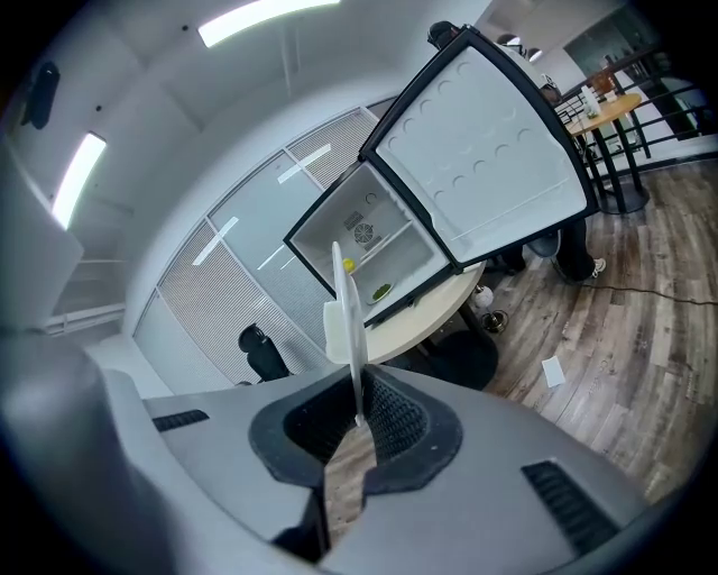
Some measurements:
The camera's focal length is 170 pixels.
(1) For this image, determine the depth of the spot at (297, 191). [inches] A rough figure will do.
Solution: 61 inches.
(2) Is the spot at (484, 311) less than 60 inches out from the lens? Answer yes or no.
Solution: Yes.
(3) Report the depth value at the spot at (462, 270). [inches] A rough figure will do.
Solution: 19 inches.
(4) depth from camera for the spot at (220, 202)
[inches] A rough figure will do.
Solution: 55 inches.
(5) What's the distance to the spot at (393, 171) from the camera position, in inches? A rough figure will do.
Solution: 16 inches.
